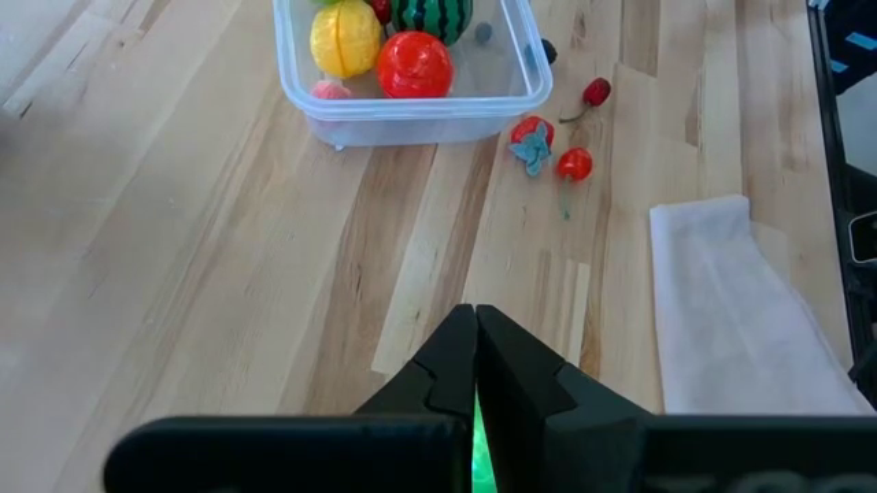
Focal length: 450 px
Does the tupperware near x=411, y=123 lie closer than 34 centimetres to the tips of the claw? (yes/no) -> Yes.
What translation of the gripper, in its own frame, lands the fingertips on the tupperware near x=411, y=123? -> Left 3.0 centimetres; up 3.4 centimetres; forward 19.8 centimetres.
